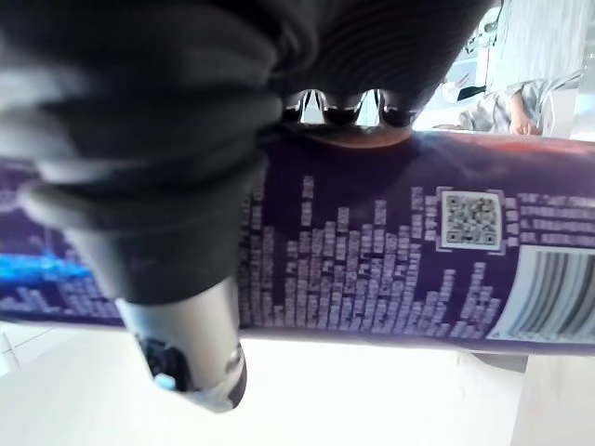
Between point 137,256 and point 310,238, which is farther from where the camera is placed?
point 310,238

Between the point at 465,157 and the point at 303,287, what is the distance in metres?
0.061

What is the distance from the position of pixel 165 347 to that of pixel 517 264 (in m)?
0.093

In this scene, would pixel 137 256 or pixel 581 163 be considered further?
pixel 581 163

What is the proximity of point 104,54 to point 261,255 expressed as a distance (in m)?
0.053

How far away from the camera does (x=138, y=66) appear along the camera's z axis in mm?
38

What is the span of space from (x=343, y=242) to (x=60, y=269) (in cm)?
7.9

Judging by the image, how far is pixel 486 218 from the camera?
77mm

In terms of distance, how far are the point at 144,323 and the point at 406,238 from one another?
0.223ft

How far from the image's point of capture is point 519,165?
0.081m

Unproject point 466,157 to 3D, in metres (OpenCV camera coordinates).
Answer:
(0.052, -0.022, 0.083)

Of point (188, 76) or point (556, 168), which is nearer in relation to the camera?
point (188, 76)

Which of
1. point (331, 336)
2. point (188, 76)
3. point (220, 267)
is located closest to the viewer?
point (188, 76)

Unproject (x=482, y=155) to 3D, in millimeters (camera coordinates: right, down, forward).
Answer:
(57, -23, 83)

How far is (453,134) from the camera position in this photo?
0.262ft

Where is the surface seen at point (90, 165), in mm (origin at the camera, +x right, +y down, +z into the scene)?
(-32, -11, 45)

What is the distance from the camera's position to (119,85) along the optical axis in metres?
0.039

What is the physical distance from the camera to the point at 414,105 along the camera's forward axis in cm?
7.7

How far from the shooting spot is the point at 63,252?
0.077 m

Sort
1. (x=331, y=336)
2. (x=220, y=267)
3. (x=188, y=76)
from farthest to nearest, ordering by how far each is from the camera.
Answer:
(x=331, y=336)
(x=220, y=267)
(x=188, y=76)

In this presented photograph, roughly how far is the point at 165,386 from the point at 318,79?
0.274 ft

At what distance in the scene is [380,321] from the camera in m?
0.083

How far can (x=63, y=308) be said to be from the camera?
0.082m
